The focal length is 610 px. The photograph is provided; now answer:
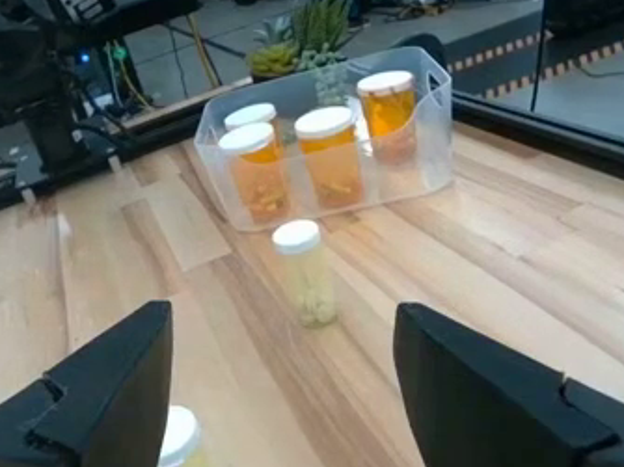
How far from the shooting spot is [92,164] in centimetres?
69.1

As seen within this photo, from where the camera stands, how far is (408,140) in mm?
462

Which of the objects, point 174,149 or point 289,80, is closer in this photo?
point 289,80

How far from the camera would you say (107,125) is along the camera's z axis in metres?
0.736

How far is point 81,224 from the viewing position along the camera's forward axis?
590 mm

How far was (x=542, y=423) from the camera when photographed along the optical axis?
0.224ft

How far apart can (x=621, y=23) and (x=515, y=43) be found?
0.525 meters

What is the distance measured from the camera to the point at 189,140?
2.420 feet

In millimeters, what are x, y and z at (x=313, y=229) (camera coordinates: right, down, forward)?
(0, -2, 346)

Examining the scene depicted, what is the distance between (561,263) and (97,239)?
39.0 cm

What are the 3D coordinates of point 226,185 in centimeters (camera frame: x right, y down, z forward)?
(-7.0, -3.9, 47.6)

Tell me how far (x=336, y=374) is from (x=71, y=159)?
49.4 cm

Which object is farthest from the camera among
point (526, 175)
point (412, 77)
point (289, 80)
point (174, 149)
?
point (174, 149)

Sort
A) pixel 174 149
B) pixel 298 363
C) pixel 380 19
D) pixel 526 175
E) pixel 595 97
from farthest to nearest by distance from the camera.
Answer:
pixel 380 19 → pixel 595 97 → pixel 174 149 → pixel 526 175 → pixel 298 363

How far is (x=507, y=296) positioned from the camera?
36.1cm

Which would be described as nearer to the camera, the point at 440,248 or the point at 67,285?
the point at 440,248

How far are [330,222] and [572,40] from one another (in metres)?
3.210

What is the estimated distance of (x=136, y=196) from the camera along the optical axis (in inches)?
24.37

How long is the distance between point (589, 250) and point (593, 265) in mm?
15

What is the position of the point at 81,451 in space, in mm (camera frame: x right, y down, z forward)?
(-23, 21, 57)

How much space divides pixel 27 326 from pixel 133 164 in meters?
0.304

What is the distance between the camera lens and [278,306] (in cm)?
39.7

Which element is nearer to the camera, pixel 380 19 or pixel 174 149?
pixel 174 149
